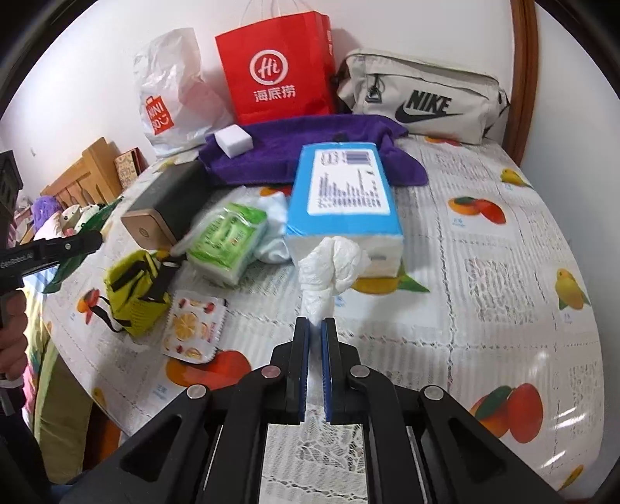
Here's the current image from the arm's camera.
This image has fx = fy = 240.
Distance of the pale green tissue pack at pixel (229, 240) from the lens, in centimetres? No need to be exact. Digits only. 20
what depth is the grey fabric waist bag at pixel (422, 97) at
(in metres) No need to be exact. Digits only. 0.34
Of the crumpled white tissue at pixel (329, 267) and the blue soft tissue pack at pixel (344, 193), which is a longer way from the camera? blue soft tissue pack
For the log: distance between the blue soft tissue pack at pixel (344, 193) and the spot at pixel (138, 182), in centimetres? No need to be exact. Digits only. 55
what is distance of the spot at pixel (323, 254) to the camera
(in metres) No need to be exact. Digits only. 0.12
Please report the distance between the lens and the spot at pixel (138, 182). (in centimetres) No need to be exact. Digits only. 45
